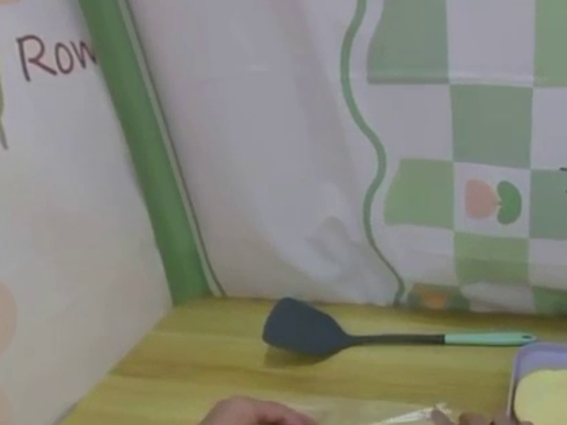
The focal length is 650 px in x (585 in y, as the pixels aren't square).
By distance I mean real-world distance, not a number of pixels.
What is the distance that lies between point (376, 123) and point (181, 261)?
1.180 ft

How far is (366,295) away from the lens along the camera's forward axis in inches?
32.58

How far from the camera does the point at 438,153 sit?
2.190ft

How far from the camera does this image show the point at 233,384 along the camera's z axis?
76.4cm

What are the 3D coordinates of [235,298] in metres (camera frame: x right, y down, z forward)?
(-0.066, 0.132, 0.920)

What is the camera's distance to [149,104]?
79.8cm

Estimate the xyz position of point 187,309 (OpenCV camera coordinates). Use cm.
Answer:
(-12.5, 14.4, 90.0)

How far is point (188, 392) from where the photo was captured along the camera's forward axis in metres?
0.766

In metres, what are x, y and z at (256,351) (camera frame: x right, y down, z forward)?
(-0.034, 0.189, 0.803)

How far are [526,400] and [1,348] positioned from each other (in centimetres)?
49.9

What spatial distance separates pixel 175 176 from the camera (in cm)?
84.2

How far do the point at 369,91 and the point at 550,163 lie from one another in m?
0.197

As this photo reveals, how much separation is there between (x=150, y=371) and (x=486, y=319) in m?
0.410

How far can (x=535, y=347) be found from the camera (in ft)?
2.239

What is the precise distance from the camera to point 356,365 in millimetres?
735

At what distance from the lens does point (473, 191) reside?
65.7 centimetres
